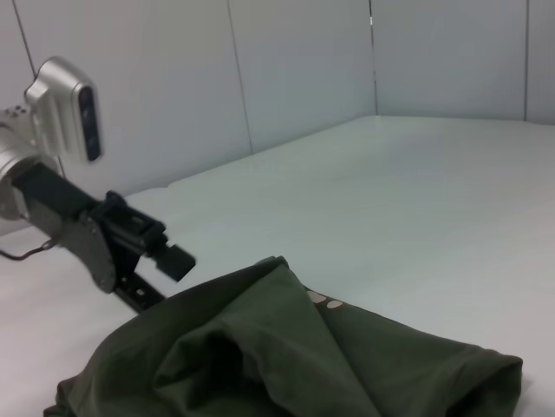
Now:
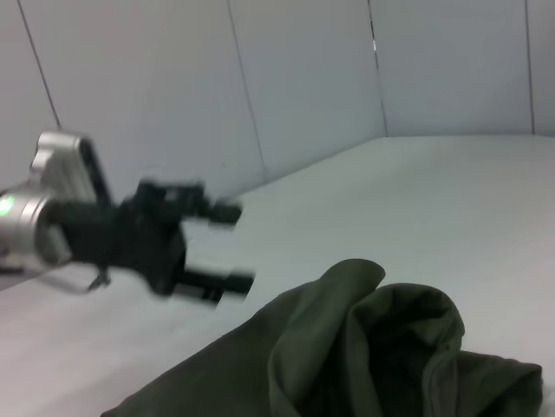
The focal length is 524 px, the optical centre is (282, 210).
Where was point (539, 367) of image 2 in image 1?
[520, 360]
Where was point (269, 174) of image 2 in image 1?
[254, 145]
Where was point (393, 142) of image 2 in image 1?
[383, 121]
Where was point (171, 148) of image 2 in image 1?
[154, 111]
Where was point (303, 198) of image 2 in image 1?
[287, 172]
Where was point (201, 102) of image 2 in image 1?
[188, 64]
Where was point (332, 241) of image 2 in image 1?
[315, 217]
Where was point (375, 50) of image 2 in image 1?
[371, 25]
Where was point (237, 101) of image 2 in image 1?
[225, 66]
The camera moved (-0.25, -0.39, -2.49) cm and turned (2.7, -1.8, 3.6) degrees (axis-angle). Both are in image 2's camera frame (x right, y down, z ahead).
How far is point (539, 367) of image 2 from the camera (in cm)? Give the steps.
In image 1: (520, 360)
Lens distortion: small
With the camera's turn undone = (520, 360) rotated by (-2.7, 1.8, -3.6) degrees = (554, 373)
Parallax in x = 554 - 539 = 15 px
Pixels from centre = 554 - 282 = 272 px
Depth = (focal length * move right - pixels from centre * move ahead) / parallax = (524 * (-0.25) - 272 * (-2.49)) / 15 = (-131 - (-677.28)) / 15 = 546.28 / 15 = 36.4 cm
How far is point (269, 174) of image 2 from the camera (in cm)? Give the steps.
In image 1: (254, 145)
Lens distortion: small
With the camera's turn undone = (254, 145) rotated by (-2.7, 1.8, -3.6) degrees = (267, 171)
Parallax in y = 171 - 174 = -3 px, too small to triangulate
Estimated depth: about 117.7 cm
